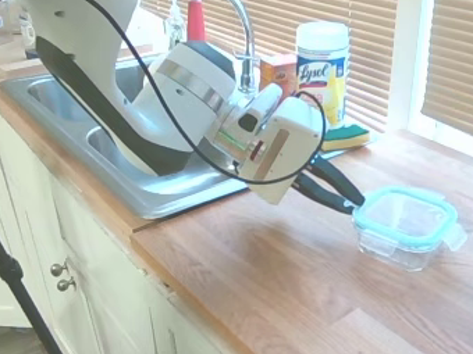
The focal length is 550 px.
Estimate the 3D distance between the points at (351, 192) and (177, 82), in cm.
28.1
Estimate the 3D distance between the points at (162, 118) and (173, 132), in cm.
2.1
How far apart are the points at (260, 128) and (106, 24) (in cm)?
27.0
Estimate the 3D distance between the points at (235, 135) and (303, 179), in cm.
12.6
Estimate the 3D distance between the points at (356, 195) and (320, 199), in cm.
5.9
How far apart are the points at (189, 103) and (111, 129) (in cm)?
10.1
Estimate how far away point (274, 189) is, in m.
0.837
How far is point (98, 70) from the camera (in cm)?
54.2
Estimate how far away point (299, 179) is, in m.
0.813
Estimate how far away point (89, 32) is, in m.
0.507
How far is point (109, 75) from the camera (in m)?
0.559
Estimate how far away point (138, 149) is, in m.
0.644
